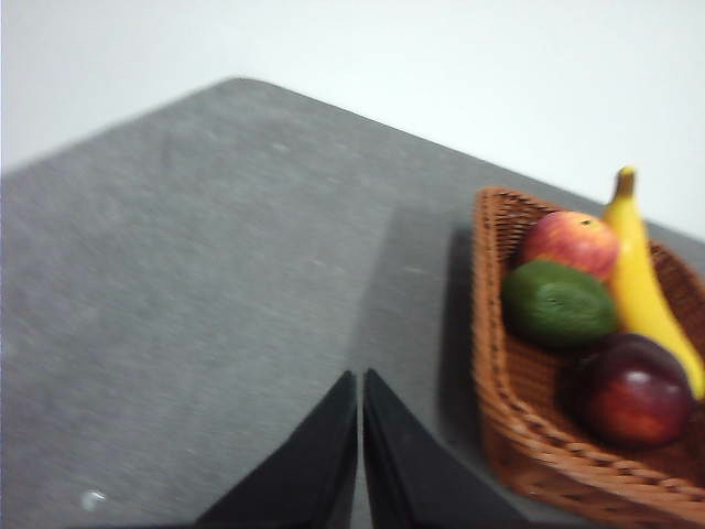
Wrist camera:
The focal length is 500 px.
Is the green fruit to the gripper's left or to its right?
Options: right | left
right

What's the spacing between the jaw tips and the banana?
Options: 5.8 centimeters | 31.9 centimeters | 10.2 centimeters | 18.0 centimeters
31.9 centimeters

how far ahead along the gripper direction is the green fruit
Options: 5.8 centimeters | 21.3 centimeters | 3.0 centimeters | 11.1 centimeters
21.3 centimeters

